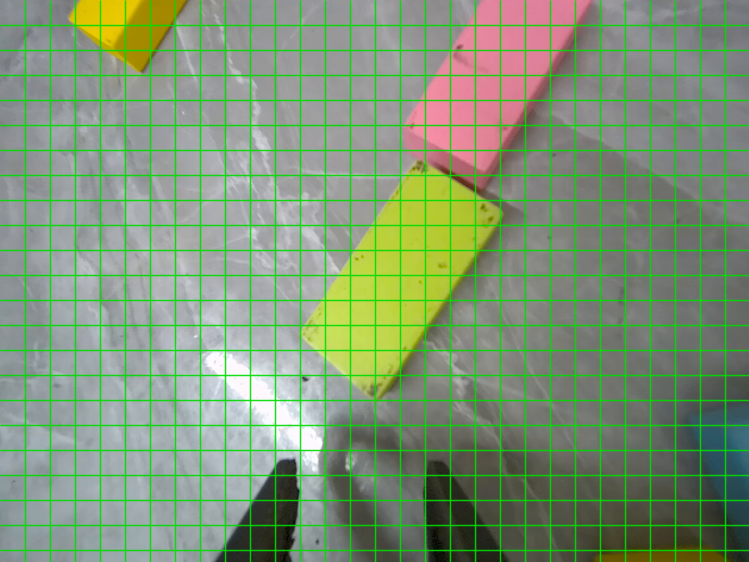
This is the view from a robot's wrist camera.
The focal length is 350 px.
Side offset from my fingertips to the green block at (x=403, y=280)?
Around 0.4 inches right.
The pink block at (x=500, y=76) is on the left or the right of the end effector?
Should be right.
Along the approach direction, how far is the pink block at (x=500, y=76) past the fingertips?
Around 2.1 inches to go.
